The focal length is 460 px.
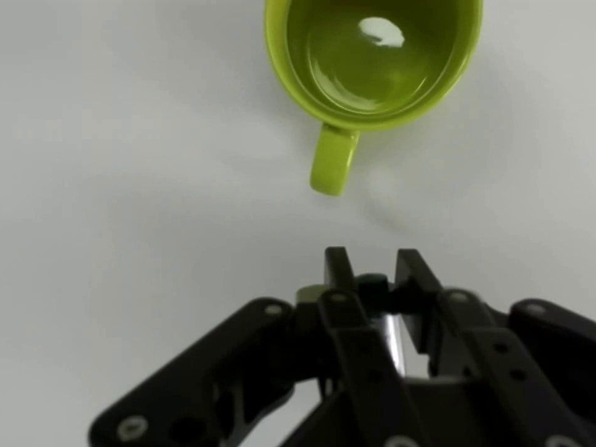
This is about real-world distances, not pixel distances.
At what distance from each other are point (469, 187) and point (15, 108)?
310 millimetres

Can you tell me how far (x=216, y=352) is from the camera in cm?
10.2

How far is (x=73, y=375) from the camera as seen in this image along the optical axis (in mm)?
362

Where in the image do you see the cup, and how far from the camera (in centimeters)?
(371,69), 26.8 centimeters

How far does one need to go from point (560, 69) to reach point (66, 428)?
44.4 cm

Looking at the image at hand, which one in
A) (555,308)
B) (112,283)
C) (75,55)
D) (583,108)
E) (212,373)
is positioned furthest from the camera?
(112,283)

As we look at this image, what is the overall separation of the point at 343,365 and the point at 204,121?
0.24 m

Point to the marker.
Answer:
[393,342]

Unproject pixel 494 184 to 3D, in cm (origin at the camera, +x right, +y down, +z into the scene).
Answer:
(12.0, -2.4, 27.9)

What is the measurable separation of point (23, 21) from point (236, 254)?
0.687 feet

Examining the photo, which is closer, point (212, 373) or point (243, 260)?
point (212, 373)

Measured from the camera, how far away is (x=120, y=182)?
318 millimetres

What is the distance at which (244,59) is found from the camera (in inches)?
11.24

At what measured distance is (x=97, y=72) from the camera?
302 millimetres

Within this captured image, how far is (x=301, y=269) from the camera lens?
0.31 meters

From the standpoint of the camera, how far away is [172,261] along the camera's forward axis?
0.33 meters

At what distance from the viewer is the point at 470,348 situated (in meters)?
0.10

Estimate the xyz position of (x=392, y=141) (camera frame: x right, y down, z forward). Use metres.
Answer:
(0.058, -0.051, 0.283)

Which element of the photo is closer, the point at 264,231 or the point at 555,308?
the point at 555,308
